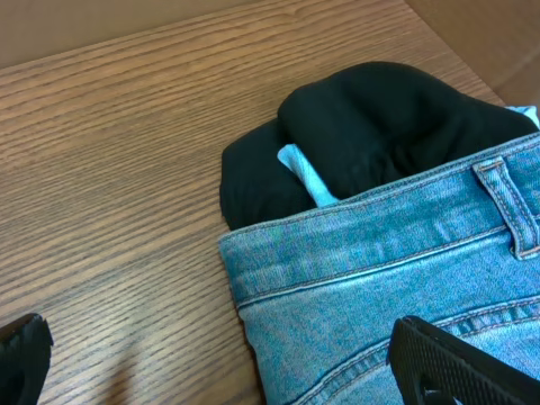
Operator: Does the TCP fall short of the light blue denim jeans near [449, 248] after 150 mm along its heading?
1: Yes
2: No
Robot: 2
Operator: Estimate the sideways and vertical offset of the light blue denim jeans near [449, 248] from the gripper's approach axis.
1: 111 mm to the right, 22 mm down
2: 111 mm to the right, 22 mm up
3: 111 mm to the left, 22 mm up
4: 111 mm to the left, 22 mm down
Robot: 1
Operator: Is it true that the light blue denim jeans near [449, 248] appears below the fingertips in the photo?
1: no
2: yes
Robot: 1
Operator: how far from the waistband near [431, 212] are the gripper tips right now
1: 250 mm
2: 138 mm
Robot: 2
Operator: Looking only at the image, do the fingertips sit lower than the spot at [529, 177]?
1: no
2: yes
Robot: 2
